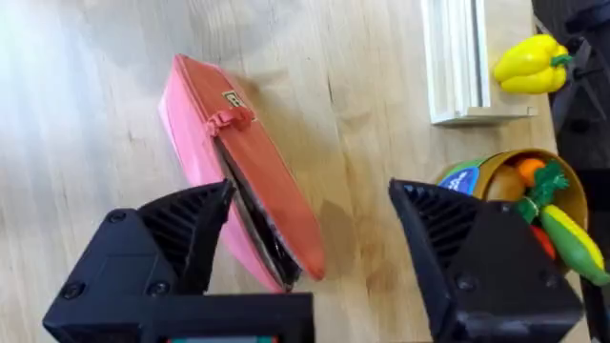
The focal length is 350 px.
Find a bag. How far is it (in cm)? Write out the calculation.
Pixel: (238, 163)
Endpoints: (172, 63), (298, 276)
Size in pixels = sqrt((298 - 172)^2 + (276 - 63)^2) = 247 px
True size ≈ 20.7 cm
Depth = focal length * true size / size in pixels = 350 * 20.7 / 247 = 29.3 cm
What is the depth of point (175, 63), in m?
0.290
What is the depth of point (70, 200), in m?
0.321
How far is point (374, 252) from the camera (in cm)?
40.2
